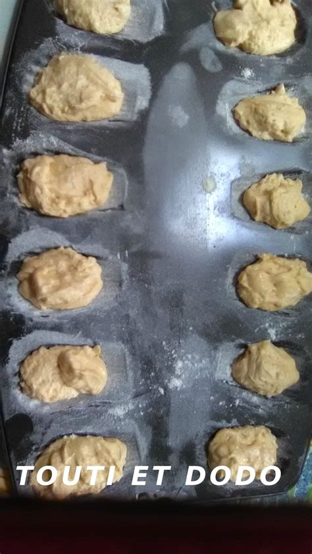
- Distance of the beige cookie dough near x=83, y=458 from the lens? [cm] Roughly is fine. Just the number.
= 38
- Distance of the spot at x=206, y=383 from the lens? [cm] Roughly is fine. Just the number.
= 41
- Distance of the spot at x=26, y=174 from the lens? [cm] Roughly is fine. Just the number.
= 37
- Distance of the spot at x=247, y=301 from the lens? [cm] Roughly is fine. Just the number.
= 40
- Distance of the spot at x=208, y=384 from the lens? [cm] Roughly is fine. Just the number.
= 41
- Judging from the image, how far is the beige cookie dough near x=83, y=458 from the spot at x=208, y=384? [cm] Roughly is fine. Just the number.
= 8
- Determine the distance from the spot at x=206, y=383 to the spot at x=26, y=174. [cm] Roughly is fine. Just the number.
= 14
